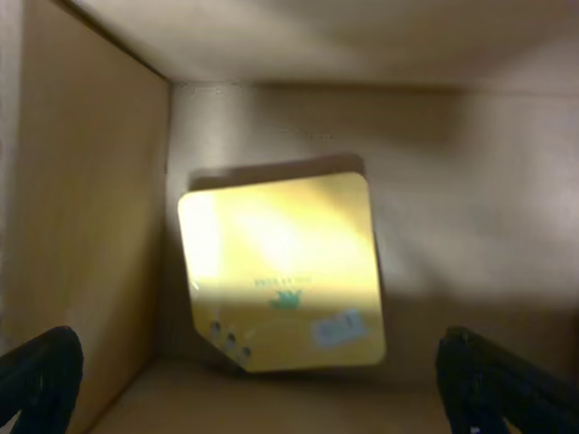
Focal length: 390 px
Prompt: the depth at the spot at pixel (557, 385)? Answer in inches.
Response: about 2.6 in

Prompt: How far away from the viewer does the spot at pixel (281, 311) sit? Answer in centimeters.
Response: about 16.5 cm

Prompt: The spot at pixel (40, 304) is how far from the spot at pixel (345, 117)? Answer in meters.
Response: about 0.132 m

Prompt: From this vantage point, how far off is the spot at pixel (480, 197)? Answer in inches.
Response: about 6.7 in

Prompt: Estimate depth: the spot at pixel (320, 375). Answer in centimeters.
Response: about 17.5 cm

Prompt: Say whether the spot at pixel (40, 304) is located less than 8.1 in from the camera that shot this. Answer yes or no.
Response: yes

